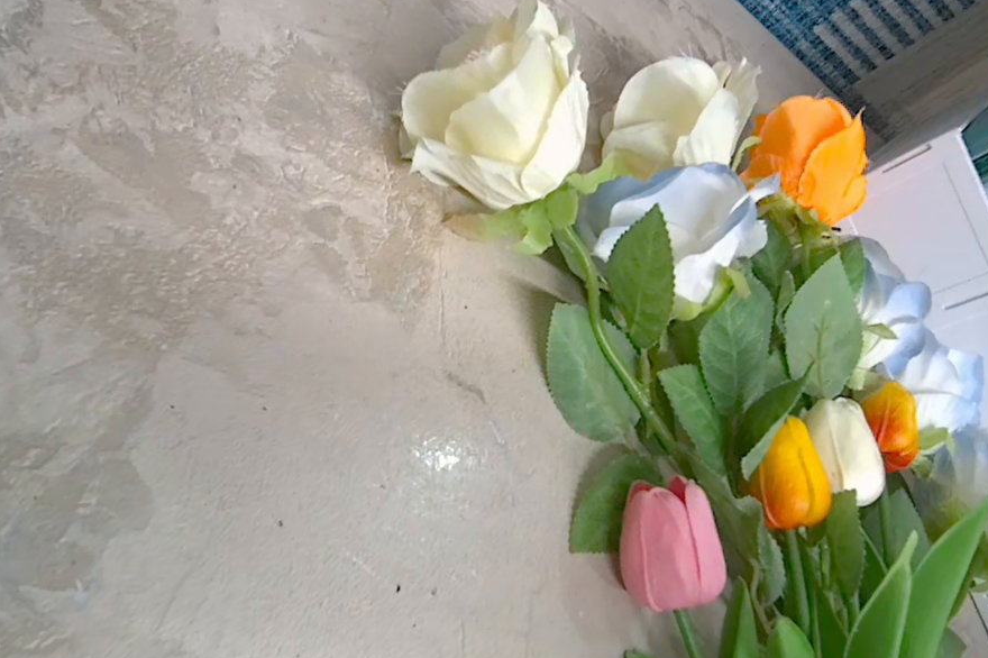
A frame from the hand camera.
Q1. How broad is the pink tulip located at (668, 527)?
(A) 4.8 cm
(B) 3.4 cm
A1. (B) 3.4 cm

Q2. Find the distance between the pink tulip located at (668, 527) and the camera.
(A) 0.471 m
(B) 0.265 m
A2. (B) 0.265 m

